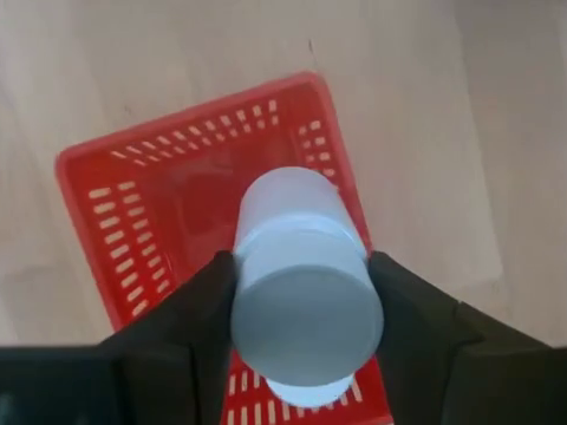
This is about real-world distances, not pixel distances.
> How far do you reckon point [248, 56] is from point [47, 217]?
Roughly 13.5 cm.
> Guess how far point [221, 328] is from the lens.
7.8 cm.
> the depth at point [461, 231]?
The camera is 20.8 cm from point [461, 231].
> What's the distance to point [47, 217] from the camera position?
19.6 cm or so.
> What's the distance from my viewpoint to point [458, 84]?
It's roughly 19.6 cm from the lens.
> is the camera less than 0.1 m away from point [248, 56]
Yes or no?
No
